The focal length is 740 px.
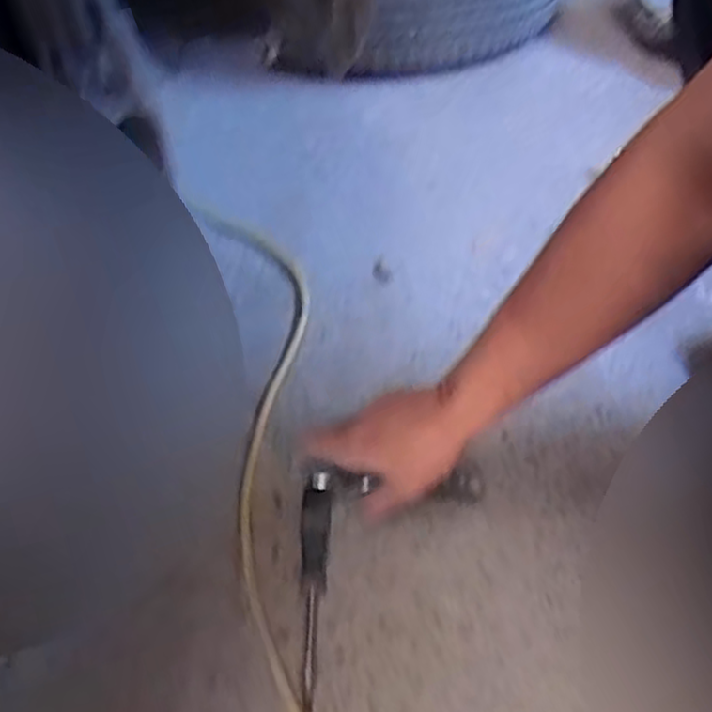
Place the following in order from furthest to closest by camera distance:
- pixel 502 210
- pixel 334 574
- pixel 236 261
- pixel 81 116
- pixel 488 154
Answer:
pixel 488 154
pixel 502 210
pixel 236 261
pixel 334 574
pixel 81 116

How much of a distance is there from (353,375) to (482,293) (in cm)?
18.5

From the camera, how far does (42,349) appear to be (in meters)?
0.565

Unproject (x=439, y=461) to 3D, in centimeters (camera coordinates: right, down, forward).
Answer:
(6.0, 7.6, 54.2)

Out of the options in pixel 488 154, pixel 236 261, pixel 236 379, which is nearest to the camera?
pixel 236 379

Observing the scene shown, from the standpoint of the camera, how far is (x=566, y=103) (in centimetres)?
117.0

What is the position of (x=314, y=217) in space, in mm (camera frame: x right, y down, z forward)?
(-54, -179, 951)

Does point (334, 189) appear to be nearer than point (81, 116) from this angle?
No

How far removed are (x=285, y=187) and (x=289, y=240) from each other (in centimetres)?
11.4

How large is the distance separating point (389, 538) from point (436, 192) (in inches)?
22.56

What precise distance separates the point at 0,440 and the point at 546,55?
41.32 inches

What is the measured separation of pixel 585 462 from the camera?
65.4 centimetres

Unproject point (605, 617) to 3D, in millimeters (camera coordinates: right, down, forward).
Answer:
(185, 194, 560)

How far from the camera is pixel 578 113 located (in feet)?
3.785

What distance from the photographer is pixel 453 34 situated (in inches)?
45.18

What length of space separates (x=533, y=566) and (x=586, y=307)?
24.7 centimetres

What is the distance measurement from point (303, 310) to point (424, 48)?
570 millimetres

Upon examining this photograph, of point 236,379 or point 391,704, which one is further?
point 236,379

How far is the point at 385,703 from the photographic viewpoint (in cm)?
53.3

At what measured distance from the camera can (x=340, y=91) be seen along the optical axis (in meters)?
1.157

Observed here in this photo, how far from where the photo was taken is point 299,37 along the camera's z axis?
1110 mm

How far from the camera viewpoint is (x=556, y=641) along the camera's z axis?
0.558 m

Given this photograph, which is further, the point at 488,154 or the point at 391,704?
the point at 488,154
